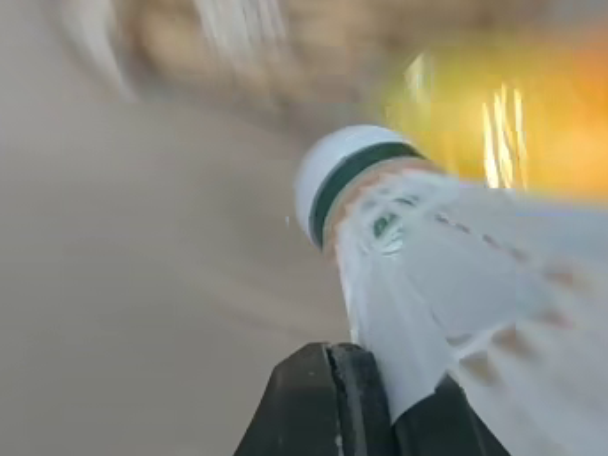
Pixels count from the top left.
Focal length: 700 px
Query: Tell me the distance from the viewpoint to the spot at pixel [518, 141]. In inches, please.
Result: 6.1 in
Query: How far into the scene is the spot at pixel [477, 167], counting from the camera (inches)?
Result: 6.1 in
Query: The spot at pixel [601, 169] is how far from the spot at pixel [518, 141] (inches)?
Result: 0.7 in
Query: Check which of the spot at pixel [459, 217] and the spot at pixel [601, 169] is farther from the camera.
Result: the spot at pixel [601, 169]
